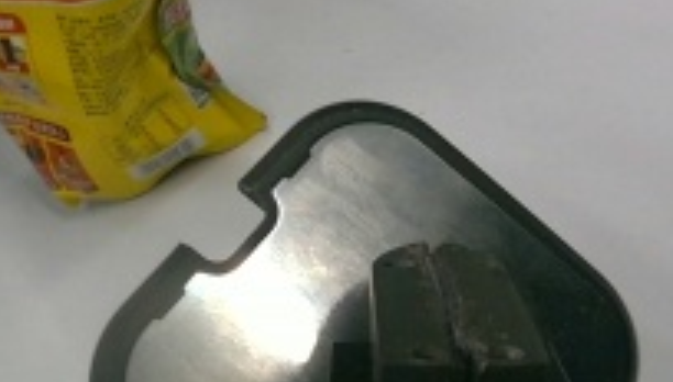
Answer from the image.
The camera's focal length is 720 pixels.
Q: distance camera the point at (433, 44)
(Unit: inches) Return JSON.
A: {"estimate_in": 13.2}
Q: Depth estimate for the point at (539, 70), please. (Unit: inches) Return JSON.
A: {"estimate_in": 11.9}
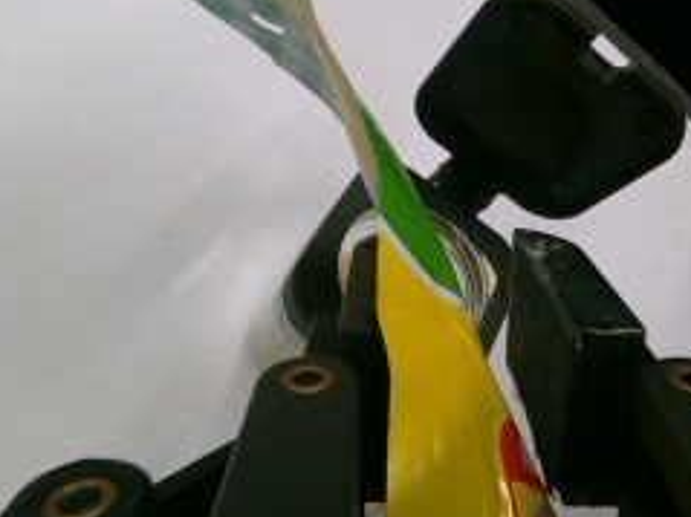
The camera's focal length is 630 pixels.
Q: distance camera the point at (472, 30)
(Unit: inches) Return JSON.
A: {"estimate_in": 7.4}
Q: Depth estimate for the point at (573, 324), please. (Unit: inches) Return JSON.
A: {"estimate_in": 3.0}
